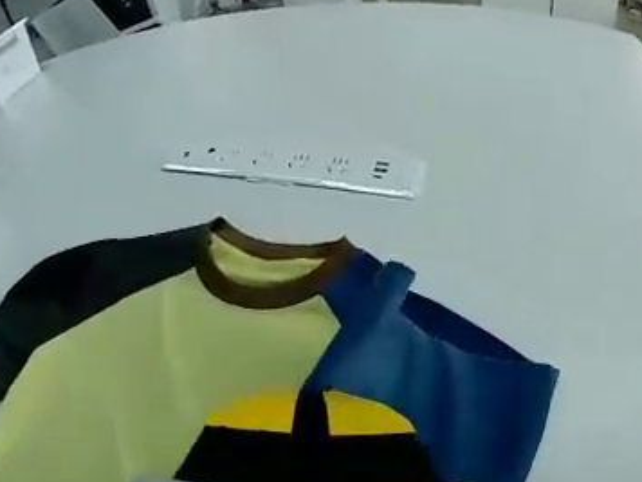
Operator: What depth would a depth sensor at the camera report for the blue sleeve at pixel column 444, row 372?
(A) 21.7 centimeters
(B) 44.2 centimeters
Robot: A
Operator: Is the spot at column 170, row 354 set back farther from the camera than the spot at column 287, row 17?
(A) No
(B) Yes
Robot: A
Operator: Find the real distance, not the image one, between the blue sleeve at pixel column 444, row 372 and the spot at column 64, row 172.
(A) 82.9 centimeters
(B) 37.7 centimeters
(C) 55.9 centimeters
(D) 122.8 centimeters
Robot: C
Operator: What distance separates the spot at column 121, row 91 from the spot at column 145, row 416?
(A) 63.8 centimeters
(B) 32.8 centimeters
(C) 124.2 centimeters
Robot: A
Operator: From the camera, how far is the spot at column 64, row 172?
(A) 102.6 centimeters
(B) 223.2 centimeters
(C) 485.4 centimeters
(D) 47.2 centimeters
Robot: D
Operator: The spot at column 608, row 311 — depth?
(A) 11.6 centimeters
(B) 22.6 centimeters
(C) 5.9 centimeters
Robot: B
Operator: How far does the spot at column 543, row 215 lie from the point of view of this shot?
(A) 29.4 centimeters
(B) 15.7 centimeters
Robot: A
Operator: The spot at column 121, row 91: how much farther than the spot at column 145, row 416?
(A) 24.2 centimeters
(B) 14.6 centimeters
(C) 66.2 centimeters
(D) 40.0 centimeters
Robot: D
